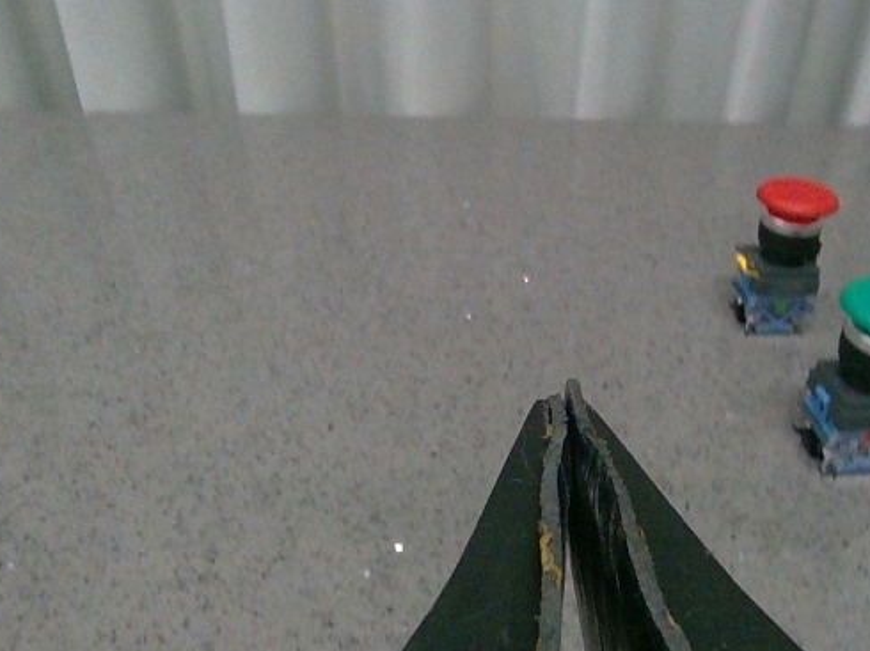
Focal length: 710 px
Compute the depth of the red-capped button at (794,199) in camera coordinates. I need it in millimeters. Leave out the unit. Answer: 334
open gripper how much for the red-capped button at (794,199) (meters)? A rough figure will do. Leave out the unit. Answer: 0.04
